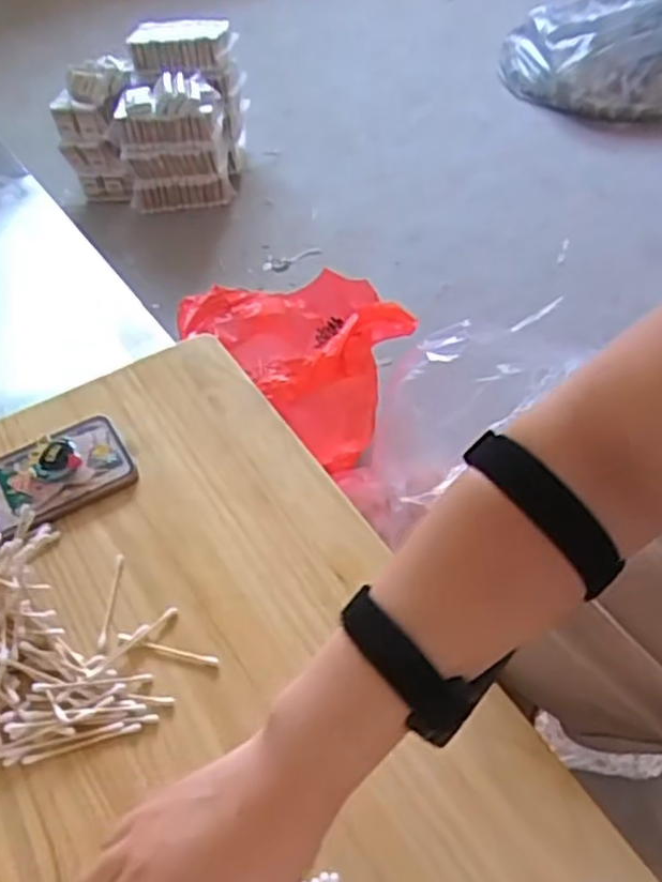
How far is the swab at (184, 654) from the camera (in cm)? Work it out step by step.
Endpoints: (140, 645), (219, 664)
True size ≈ 5.3 cm
Size in pixels = √((219 - 140)² + (664 - 645)²) = 81 px
Focal length ≈ 790 px
Distance = focal length × true size / size in pixels = 790 × 5.3 / 81 = 51.7 cm
